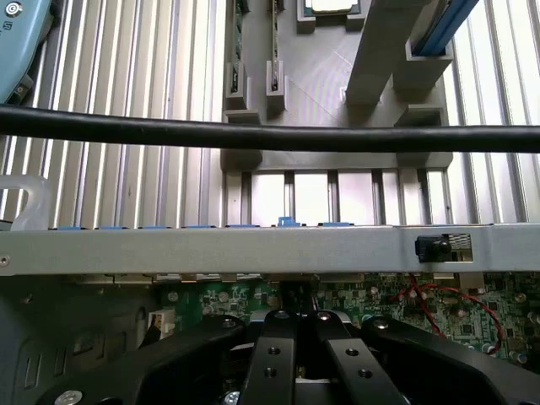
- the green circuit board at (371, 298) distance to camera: 25.8 cm.
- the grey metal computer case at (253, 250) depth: 12.0 cm.
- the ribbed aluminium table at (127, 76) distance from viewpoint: 33.2 cm.
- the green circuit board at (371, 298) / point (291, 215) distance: 9.5 cm.
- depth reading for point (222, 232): 12.2 cm.
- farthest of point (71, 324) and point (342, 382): Point (71, 324).
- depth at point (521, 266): 11.4 cm.
